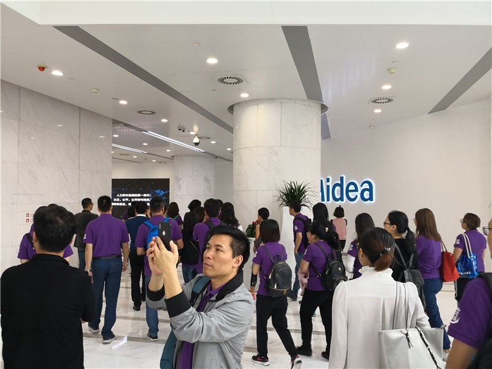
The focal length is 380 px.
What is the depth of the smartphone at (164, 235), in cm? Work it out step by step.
Edges: (168, 220), (167, 250)
Physical span across the view ≈ 11.6 cm
Span in the image = √((168 − 167)² + (250 − 220)²) = 30 px
Distance = focal length × physical span ÷ span in the image = 380 × 11.6 ÷ 30 = 146.9 cm
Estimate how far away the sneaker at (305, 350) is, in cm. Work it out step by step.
Edges: (296, 349), (312, 352)
Physical span across the view ≈ 18.0 cm
Span in the image = √((312 − 296)² + (352 − 349)²) = 16 px
Distance = focal length × physical span ÷ span in the image = 380 × 18.0 ÷ 16 = 427.5 cm
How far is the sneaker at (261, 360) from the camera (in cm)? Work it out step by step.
Edges: (251, 357), (269, 363)
Physical span across the view ≈ 19.9 cm
Span in the image = √((269 − 251)² + (363 − 357)²) = 19 px
Distance = focal length × physical span ÷ span in the image = 380 × 19.9 ÷ 19 = 398.0 cm
